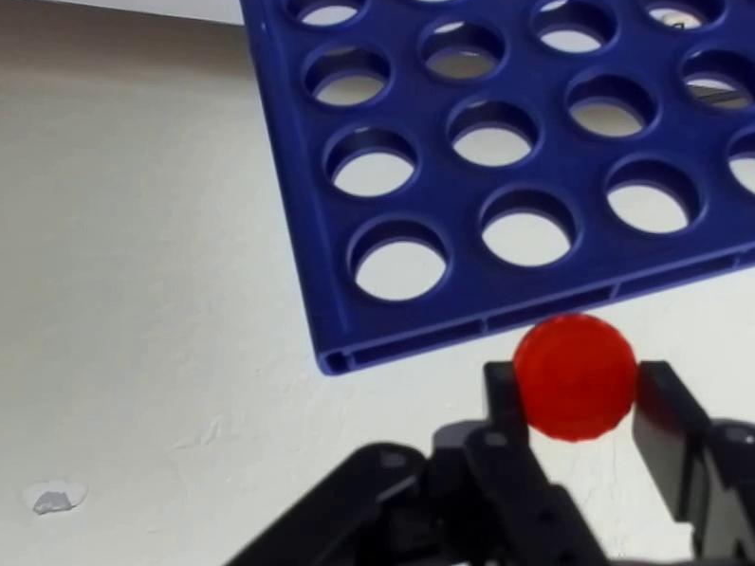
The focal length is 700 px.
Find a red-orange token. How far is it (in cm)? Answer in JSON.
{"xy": [576, 361], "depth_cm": 15.9}
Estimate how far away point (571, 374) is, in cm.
15.9
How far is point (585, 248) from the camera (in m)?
0.176
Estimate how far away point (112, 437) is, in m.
0.291
